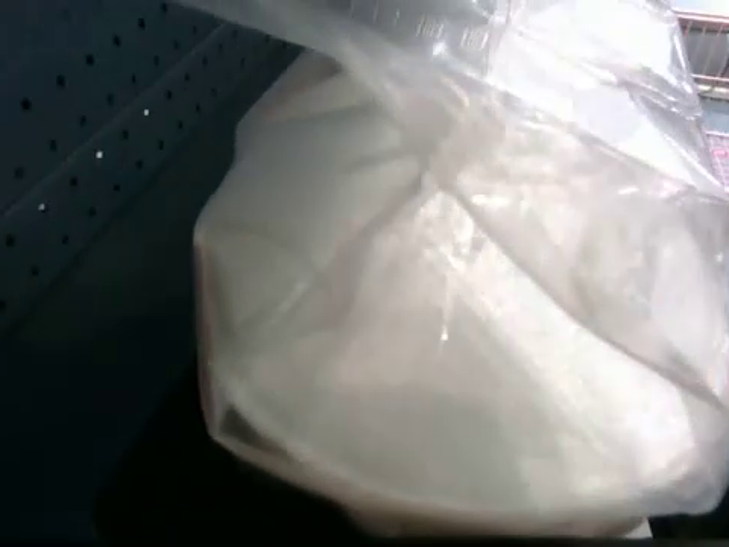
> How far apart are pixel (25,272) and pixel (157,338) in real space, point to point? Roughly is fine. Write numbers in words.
Nine centimetres.
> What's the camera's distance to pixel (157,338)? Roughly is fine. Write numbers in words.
Twenty-nine centimetres.
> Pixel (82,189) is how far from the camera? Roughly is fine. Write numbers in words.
Thirty-three centimetres.
